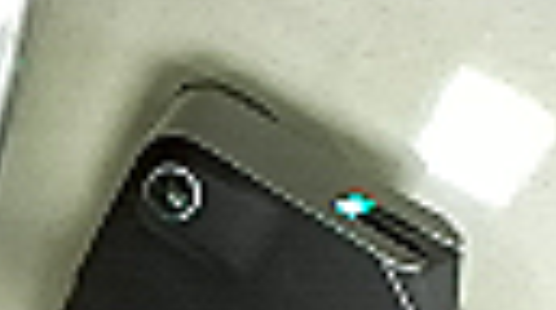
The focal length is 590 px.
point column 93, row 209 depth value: 33.8 inches
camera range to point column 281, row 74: 30.1 inches
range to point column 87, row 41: 31.6 inches
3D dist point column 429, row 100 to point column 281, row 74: 7.5 inches
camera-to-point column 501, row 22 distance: 28.2 inches
